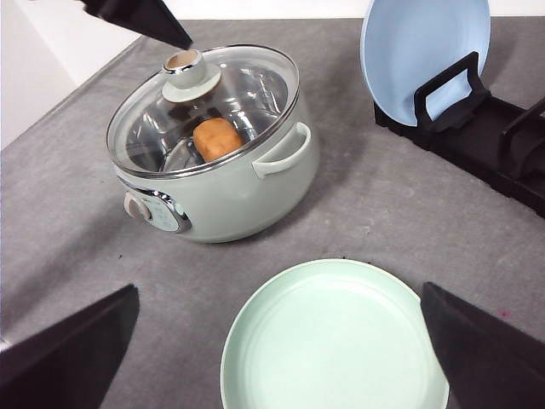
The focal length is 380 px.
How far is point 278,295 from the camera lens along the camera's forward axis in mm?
401

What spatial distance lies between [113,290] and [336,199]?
0.302 meters

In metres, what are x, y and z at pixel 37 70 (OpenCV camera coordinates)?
(-0.873, -0.480, 1.394)

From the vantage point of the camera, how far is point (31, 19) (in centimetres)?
134.5

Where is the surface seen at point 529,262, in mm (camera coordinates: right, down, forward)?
(242, 57, 375)

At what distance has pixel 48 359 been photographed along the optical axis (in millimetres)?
80

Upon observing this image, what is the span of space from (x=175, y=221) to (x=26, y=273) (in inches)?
10.98

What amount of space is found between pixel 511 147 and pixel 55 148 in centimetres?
75.8

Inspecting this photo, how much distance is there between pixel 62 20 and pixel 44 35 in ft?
0.577

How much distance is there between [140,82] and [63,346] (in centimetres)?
84.8

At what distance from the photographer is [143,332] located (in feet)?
1.419

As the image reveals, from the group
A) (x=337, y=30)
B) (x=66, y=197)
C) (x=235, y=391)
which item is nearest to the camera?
(x=235, y=391)

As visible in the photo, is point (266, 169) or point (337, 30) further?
point (337, 30)

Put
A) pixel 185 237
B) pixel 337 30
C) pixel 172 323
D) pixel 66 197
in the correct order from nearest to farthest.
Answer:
pixel 172 323 < pixel 185 237 < pixel 66 197 < pixel 337 30

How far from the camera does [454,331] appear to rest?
98mm

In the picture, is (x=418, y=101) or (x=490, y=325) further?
(x=418, y=101)

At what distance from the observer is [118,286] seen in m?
0.485

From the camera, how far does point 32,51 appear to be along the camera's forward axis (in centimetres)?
136.5

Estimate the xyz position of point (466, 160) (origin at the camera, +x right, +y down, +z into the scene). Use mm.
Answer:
(218, -50, 454)

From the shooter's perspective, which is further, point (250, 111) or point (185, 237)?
point (250, 111)

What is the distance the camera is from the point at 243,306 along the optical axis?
42.3 centimetres

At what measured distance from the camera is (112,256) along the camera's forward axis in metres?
0.522

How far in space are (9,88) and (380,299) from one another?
4.869 feet
